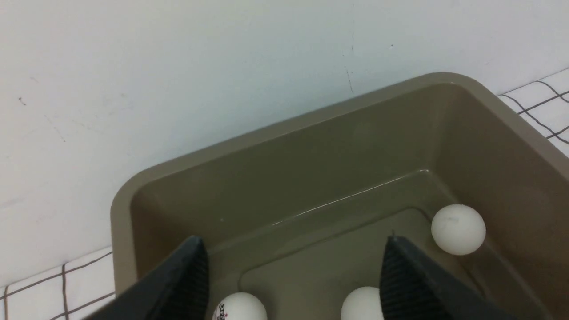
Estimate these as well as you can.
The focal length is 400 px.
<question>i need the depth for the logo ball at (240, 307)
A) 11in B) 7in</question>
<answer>A</answer>
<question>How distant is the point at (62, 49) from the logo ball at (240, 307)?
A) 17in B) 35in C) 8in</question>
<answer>C</answer>
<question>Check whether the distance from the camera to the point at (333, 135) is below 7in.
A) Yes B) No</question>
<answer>B</answer>
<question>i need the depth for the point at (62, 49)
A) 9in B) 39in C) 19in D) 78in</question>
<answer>A</answer>
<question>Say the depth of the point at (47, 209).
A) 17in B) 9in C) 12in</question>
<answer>C</answer>
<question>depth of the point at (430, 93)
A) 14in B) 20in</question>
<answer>A</answer>
